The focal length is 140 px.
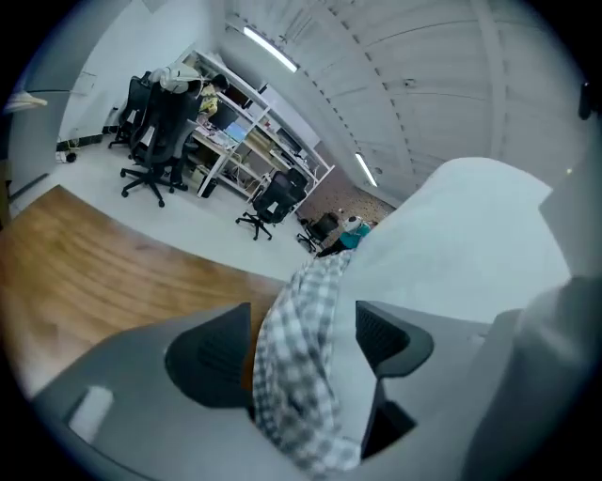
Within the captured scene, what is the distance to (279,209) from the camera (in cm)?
162.3

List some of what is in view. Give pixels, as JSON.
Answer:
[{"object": "checked pillowcase", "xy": [303, 376]}]
